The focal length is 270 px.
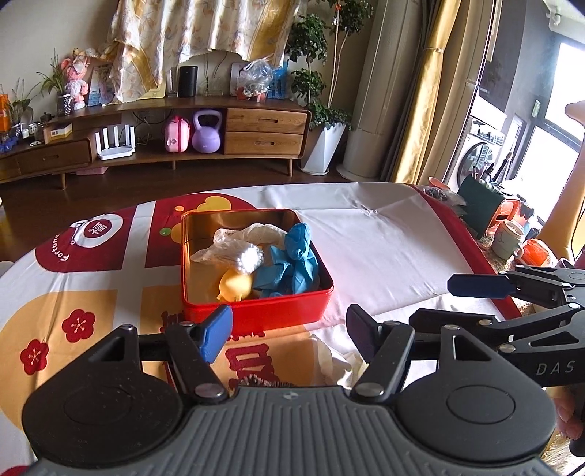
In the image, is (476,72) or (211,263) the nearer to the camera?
(211,263)

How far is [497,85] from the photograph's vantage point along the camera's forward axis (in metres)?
1.516

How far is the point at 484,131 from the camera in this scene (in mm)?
1626

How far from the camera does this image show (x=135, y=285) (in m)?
0.342

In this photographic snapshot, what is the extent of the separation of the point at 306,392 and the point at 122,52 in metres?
1.781

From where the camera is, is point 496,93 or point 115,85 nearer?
point 115,85

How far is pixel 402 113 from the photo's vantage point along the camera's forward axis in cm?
156.5

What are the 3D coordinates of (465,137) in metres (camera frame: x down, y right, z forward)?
(-0.759, 1.257, 1.557)

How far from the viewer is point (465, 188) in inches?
24.63

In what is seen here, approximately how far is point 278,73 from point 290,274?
167.0 centimetres

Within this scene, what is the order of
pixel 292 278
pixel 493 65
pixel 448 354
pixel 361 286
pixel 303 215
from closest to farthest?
pixel 448 354 < pixel 292 278 < pixel 361 286 < pixel 303 215 < pixel 493 65

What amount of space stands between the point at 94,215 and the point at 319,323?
53.96 inches

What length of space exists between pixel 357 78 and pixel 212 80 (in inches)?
38.85

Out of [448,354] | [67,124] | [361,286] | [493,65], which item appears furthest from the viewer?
[493,65]

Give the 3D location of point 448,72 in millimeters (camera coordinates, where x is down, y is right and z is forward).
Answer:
(-1099, 1020, 1285)

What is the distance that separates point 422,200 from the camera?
0.595 metres

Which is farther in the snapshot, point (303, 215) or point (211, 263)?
point (303, 215)

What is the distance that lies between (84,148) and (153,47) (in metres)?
0.712

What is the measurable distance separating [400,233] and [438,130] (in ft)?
4.625

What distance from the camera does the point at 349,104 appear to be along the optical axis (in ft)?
5.705

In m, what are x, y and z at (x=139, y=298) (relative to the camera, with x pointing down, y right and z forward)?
(0.074, -0.203, 0.326)

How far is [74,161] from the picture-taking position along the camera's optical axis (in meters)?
1.200

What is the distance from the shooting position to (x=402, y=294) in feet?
1.371
